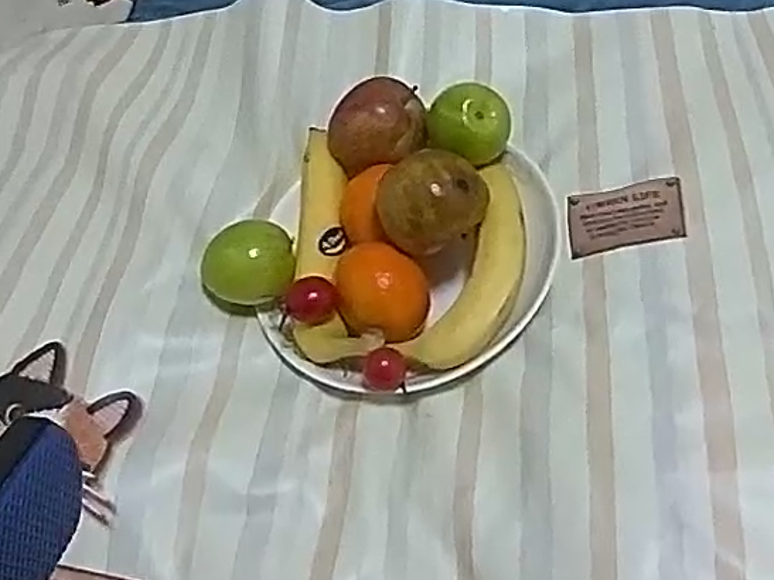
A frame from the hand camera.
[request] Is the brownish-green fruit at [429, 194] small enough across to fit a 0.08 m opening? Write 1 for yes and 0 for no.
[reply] 1
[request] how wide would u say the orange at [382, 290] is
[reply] 0.057 m
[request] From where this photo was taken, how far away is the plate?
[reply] 0.519 m
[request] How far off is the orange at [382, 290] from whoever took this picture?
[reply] 0.486 m
